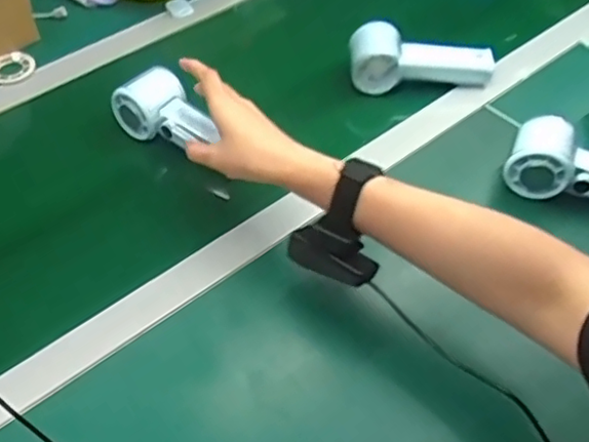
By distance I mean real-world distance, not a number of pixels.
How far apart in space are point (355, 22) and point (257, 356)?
2.406 ft

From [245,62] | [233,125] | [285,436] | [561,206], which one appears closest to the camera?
[285,436]

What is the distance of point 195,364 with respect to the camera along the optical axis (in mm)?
481

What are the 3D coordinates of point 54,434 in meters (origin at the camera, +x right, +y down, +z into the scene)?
(-0.173, 0.154, 0.430)

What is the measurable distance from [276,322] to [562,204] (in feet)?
1.016

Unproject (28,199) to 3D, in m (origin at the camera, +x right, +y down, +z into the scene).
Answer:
(-0.356, -0.029, 0.818)

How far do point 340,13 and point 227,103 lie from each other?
602 mm

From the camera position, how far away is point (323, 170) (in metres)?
0.487

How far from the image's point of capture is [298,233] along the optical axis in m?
0.502

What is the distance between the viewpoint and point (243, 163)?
1.688ft

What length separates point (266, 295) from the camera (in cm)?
56.1

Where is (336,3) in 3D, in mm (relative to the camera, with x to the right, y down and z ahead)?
(64, -349, 1071)

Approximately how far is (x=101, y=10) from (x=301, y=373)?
62.8cm

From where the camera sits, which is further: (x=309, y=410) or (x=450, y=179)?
(x=450, y=179)

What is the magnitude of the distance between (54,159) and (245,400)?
507mm

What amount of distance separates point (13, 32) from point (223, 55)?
1.626 feet

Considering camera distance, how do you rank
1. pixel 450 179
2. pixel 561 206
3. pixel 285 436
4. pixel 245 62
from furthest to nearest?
pixel 245 62 > pixel 450 179 > pixel 561 206 > pixel 285 436

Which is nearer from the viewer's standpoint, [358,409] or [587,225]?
[358,409]

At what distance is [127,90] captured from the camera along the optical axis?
647 millimetres

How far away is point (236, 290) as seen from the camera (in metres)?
0.557

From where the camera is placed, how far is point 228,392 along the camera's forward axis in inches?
18.58

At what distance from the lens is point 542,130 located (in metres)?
0.629

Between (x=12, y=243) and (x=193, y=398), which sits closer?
(x=193, y=398)
